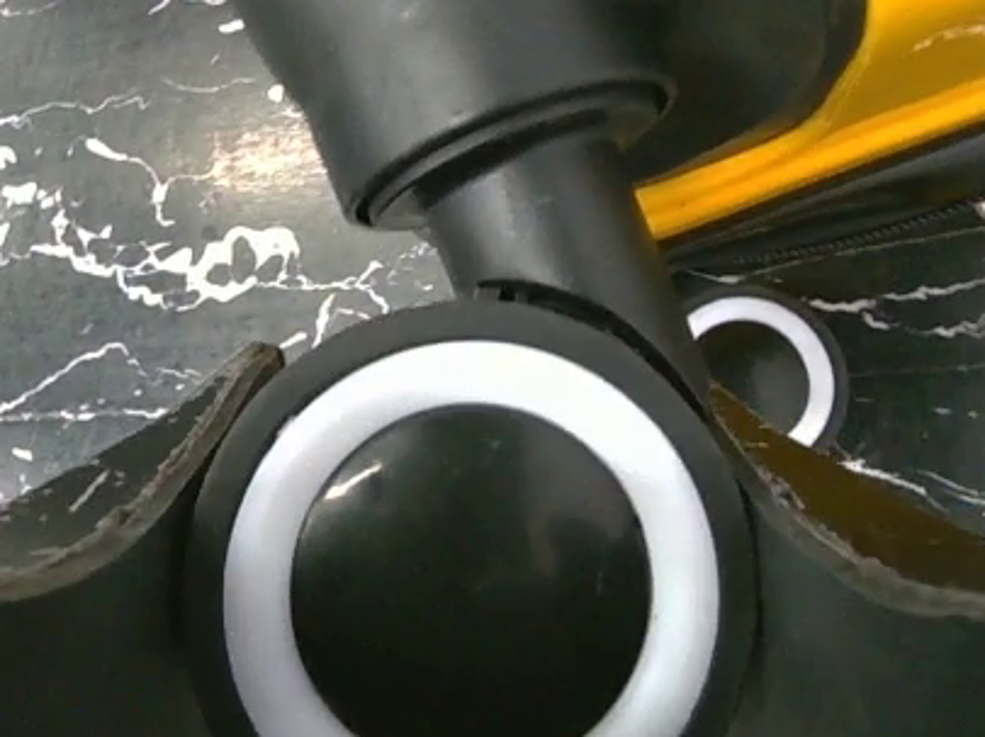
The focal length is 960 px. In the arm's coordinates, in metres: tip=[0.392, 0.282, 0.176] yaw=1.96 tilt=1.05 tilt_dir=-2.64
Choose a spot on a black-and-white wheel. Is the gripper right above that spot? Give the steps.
Black-and-white wheel: at (473, 599)
Going straight down, the gripper lands at: (474, 380)
Offset right in the picture ~ 0.012 m
Offset up in the picture ~ -0.022 m
Picture right, in the arm's axes = (cos(yaw), sin(yaw)) = (cos(1.96), sin(1.96)) = (-0.379, 0.925)
Picture up, in the arm's axes = (-sin(yaw), cos(yaw)) = (-0.925, -0.379)
Move = offset right * picture right + offset up * picture up = 0.012 * (-0.379, 0.925) + (-0.022) * (-0.925, -0.379) = (0.016, 0.019) m
Goal = tip + move = (0.392, 0.282) + (0.016, 0.019) = (0.408, 0.301) m
Length of the move = sqrt(0.016**2 + 0.019**2) = 0.025 m
Lined up (within 0.02 m)? 0.025 >= 0.02, so no
